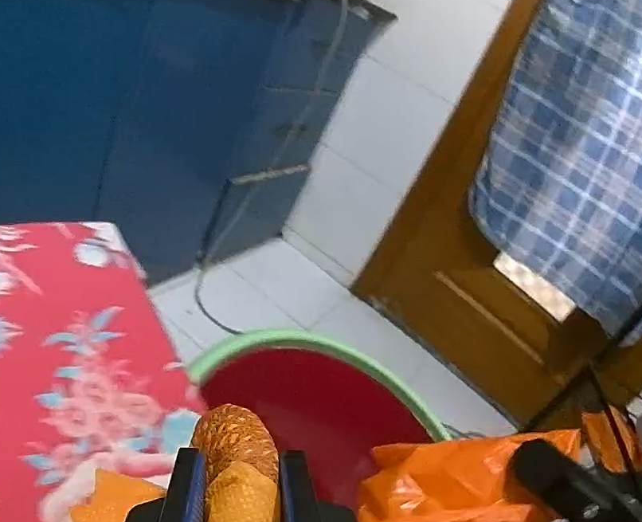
Estimate the distance between the camera and the point at x=554, y=229.
A) 606 mm B) 316 mm C) 1162 mm
Answer: C
Estimate the distance between the camera and the point at x=438, y=391.
A) 1326 mm B) 2228 mm C) 789 mm D) 469 mm
Answer: A
Estimate the distance between the camera and the point at x=454, y=29.
A) 1160 mm B) 818 mm
Answer: A
